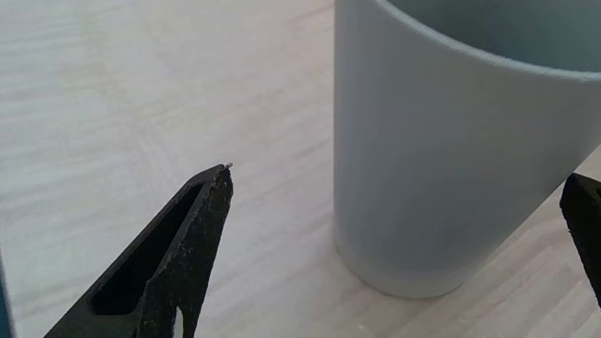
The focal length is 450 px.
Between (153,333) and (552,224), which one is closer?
(153,333)

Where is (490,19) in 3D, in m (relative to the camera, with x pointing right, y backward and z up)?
(0.056, -0.130, 0.044)

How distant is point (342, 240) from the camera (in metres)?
0.166

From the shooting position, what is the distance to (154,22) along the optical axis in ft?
0.894

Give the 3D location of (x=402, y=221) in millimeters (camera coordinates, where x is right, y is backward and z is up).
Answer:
(28, -122, -15)

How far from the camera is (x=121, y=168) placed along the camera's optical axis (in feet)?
0.674

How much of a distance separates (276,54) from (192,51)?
0.148 ft

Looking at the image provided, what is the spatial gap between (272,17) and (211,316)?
186 millimetres

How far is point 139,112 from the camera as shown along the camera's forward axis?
22.7 centimetres

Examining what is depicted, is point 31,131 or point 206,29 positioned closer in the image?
point 31,131

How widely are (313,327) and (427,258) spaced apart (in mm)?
52

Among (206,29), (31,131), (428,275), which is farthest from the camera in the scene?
(206,29)

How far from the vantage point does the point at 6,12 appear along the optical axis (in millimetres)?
273

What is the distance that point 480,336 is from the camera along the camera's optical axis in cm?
15.8

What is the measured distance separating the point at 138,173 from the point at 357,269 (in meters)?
0.104

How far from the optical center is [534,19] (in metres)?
0.125

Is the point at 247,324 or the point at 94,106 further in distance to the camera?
the point at 94,106

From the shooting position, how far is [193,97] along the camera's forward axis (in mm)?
234

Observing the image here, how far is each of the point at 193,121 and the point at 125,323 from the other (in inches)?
5.98

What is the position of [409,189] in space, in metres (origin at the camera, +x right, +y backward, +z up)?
(0.027, -0.110, -0.005)

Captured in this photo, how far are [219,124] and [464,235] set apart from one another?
0.453 feet

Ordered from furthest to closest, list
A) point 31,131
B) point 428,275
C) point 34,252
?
point 31,131 → point 34,252 → point 428,275

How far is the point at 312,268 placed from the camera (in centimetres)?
17.5
